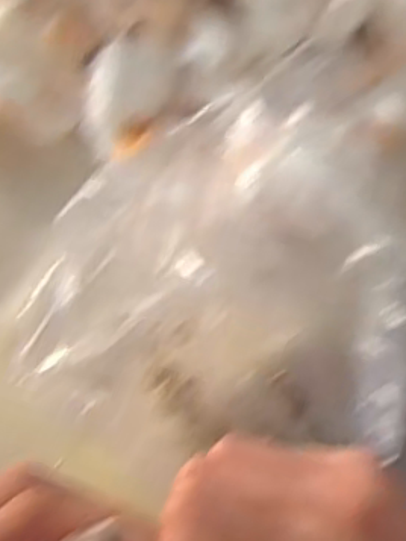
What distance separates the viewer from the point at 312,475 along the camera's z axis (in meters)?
0.279

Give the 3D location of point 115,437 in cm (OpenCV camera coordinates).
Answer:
(-3.6, 7.0, 36.4)

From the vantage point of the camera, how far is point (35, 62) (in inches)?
14.71

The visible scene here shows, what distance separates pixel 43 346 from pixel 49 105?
0.108 m

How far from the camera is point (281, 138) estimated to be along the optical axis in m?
0.335

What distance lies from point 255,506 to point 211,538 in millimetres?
16

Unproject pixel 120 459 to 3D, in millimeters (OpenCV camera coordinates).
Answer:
(-34, 80, 364)

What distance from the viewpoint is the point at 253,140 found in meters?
0.339

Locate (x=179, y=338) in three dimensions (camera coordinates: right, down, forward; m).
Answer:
(-0.009, 0.029, 0.360)

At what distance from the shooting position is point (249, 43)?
14.10 inches

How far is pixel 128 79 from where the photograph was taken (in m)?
0.361

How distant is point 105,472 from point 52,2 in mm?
202

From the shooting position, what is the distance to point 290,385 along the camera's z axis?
351 millimetres

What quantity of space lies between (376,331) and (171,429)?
0.329 ft

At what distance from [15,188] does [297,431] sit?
0.167 meters

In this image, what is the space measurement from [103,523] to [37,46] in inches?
7.98

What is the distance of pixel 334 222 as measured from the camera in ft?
1.093

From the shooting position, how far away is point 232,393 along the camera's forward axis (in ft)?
1.166
